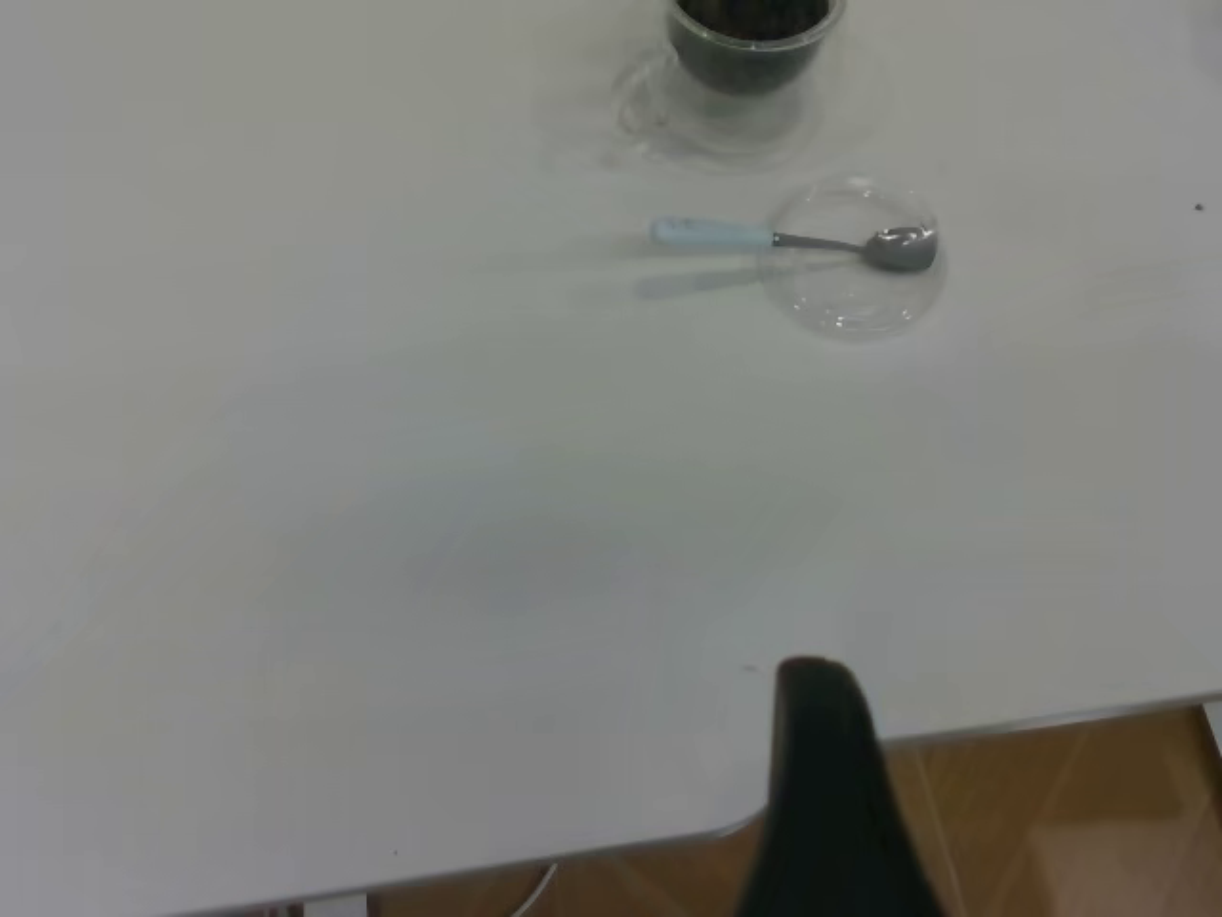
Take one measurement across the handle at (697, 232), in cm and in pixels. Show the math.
Real span ≈ 5.8 cm
Opposite edges: (651, 230), (771, 236)
Apparent span = sqrt((771 - 651)^2 + (236 - 230)^2) = 120 px
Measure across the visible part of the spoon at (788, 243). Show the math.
Real span ≈ 13.3 cm
Opposite edges: (653, 239), (935, 249)
Apparent span = sqrt((935 - 653)^2 + (249 - 239)^2) = 282 px
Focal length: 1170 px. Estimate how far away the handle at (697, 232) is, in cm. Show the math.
Depth = focal length * real span / apparent span = 1170 * 5.8 / 120 = 56.5 cm
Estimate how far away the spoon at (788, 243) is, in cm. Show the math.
Depth = focal length * real span / apparent span = 1170 * 13.3 / 282 = 55.2 cm
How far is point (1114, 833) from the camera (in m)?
1.22
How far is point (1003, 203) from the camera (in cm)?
57.6
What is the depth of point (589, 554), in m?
0.49
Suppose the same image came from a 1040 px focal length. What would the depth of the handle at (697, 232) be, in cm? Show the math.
Depth = focal length * real span / apparent span = 1040 * 5.8 / 120 = 50.3 cm
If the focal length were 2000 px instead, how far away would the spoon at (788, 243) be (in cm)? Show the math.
Depth = focal length * real span / apparent span = 2000 * 13.3 / 282 = 94.3 cm
